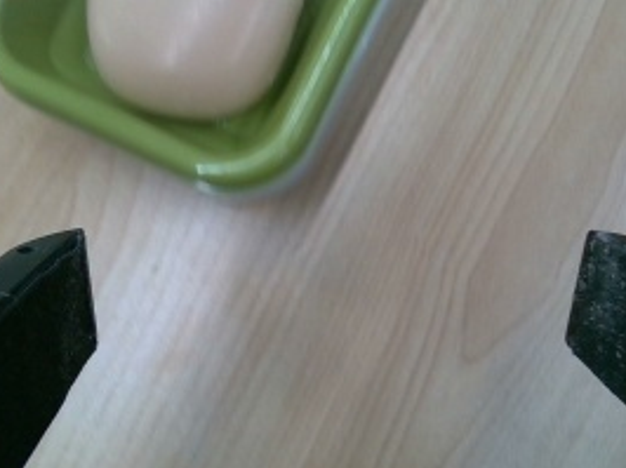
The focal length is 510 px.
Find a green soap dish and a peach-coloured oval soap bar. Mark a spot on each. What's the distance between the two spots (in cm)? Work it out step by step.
Green soap dish: pixel (245, 154), depth ≈ 12.1 cm
Peach-coloured oval soap bar: pixel (191, 19), depth ≈ 12.4 cm
Difference in the image plane ≈ 3.6 cm
Depth difference = 12.4 − 12.1 = 0.3 cm
Total distance = √(difference in the image plane² + depth difference²) = √(3.6² + 0.3²) = 3.6 cm
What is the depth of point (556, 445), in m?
0.14
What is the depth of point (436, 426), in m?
0.15
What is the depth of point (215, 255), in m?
0.16
